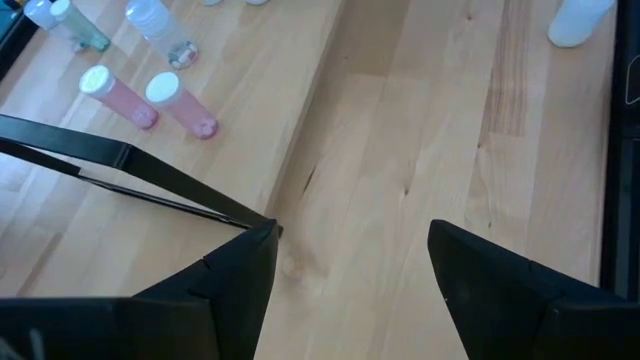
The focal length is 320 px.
Toward which side of the frame must the pink bottle at column 101, row 85 be moved to get to the white bottle at column 581, row 20? Say left or right.
Answer: right
Which vertical direction in the frame gets the pink bottle at column 101, row 85 over to the white bottle at column 581, row 20?
Answer: up
